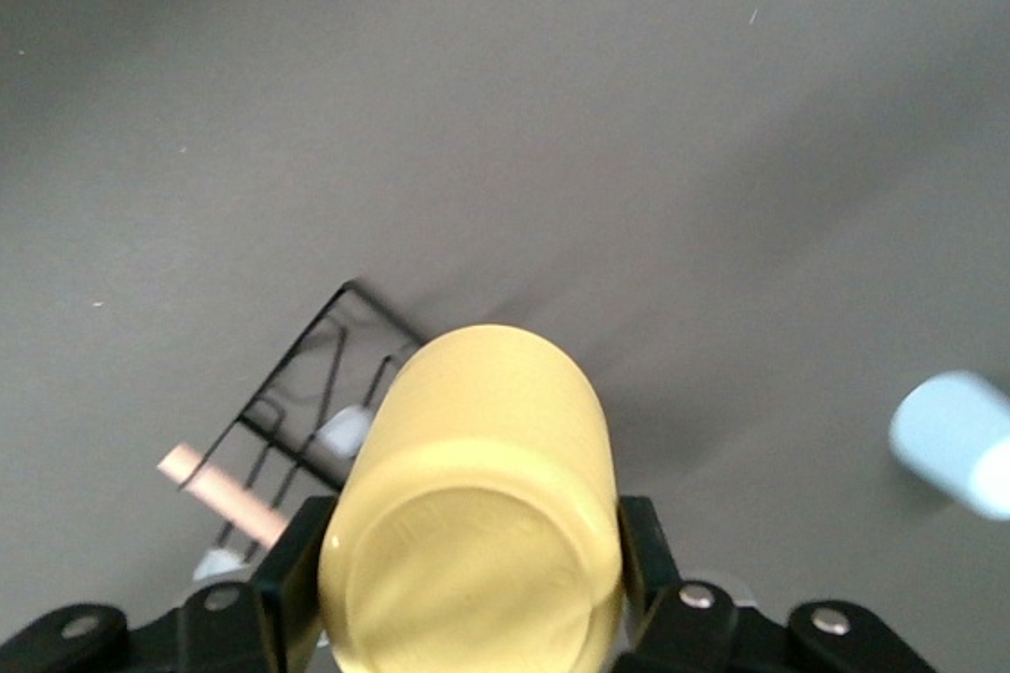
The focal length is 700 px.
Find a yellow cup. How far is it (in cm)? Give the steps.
Position in the image: (469, 525)
Edge pixels: (328, 524), (618, 524)
Size in pixels = 618 - 328 = 290 px
Physical size ~ 5.3 cm
Distance = focal length * physical size / size in pixels = 700 * 5.3 / 290 = 12.8 cm
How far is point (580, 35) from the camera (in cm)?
44.6
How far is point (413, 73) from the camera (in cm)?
44.9
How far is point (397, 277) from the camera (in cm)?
48.3
